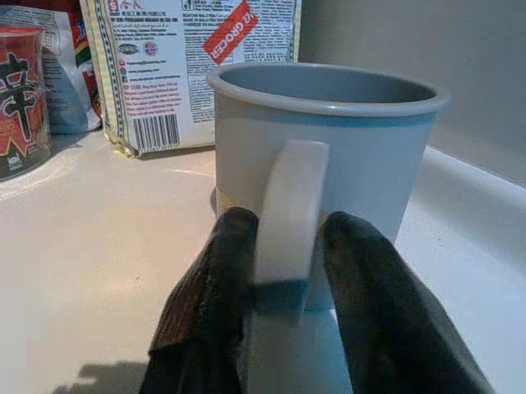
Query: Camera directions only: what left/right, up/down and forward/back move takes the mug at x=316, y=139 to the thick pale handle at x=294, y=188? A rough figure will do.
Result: 8 mm left, 14 mm down, 15 mm back.
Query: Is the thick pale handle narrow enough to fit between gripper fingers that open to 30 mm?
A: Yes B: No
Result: A
